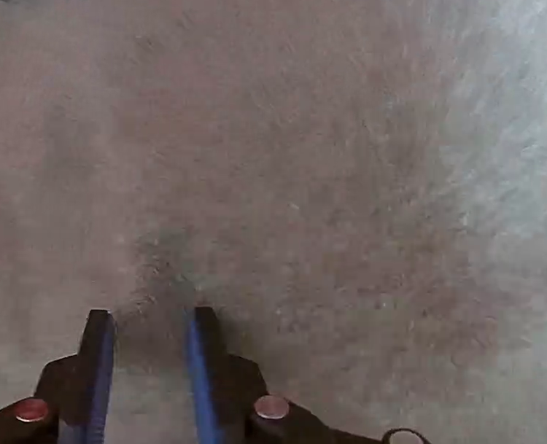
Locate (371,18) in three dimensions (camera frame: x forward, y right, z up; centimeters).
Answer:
(15.0, 3.9, 7.2)

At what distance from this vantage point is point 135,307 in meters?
0.14

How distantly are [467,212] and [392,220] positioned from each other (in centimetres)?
2.6

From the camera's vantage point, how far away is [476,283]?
0.13 metres

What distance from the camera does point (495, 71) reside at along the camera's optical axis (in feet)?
0.45

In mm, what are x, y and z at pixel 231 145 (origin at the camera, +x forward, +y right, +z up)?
(148, -14, 25)

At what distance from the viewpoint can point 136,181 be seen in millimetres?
150

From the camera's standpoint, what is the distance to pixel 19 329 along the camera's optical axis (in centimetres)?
15.0

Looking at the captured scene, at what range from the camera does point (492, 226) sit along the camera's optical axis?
0.13 metres

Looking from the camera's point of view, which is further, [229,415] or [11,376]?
[11,376]

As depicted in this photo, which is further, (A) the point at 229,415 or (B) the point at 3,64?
(B) the point at 3,64

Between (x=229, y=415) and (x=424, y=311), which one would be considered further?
(x=424, y=311)

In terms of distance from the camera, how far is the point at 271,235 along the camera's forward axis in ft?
0.47

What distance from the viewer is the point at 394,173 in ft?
0.46

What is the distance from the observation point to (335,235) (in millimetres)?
140

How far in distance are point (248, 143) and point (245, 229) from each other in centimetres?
2.8

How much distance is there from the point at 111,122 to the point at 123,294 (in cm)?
6.4

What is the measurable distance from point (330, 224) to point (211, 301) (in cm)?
4.5

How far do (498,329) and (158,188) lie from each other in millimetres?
124

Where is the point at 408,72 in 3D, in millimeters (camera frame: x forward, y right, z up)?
(145, 49, 50)
